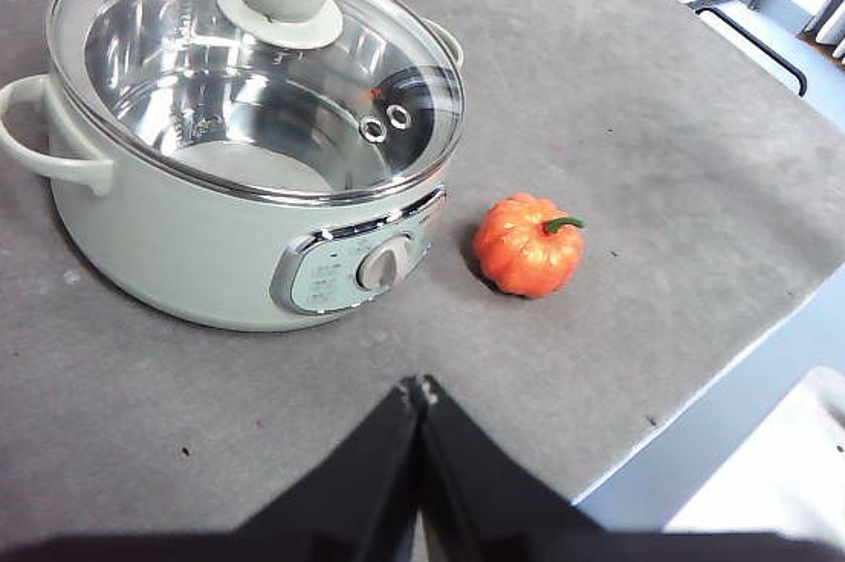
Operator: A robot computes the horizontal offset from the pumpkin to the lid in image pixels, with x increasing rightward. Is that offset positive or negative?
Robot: Negative.
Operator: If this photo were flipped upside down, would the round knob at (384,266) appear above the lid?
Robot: Yes.
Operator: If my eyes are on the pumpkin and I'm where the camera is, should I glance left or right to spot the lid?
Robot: Left.
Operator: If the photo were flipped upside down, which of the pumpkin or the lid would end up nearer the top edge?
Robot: The pumpkin.
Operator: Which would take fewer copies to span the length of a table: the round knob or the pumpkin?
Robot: The pumpkin.
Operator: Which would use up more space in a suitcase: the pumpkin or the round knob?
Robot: The pumpkin.
